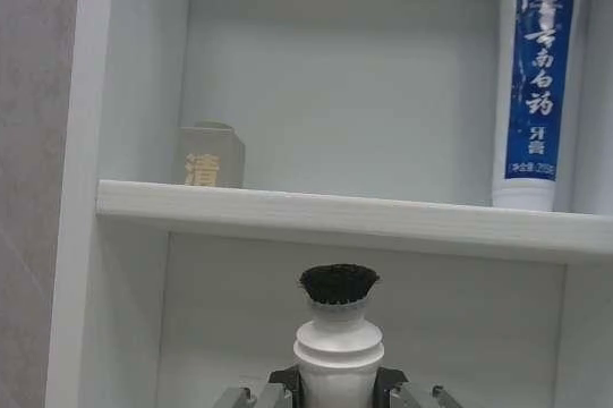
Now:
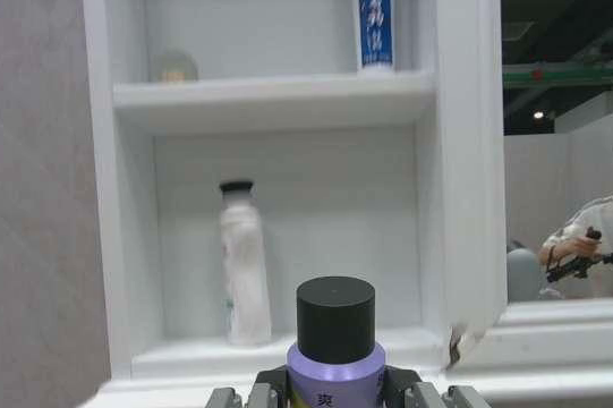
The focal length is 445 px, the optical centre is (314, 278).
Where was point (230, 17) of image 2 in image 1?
[306, 76]
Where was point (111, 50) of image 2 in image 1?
[105, 124]
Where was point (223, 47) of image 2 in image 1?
[290, 118]
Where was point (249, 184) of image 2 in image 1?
hidden
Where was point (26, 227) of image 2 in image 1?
out of view
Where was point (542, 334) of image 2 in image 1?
out of view
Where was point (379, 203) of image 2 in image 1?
[490, 378]
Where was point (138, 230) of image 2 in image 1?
[118, 388]
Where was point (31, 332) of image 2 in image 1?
out of view
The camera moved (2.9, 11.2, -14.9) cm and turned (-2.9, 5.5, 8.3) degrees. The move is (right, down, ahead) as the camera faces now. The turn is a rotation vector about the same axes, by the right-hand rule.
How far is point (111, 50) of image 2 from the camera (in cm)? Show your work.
Same point in image 1: (105, 124)
Lens distortion: small
With the camera's turn undone = (105, 124) rotated by (2.9, -5.5, -8.3) degrees = (22, 127)
Shift in x = 22 - 111 = -89 px
Pixels from centre = 22 - 314 = -292 px
Depth = (focal length · move right - pixels from centre · move ahead) / shift = (445 · 2.9 - (-292) · (-14.9)) / (-89) = (1290.5 - 4350.8) / (-89) = -3060.3 / (-89) = 34.4 cm
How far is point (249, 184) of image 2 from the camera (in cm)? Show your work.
Same point in image 1: hidden, so can't triangulate
Depth by eye ≈ 39.8 cm
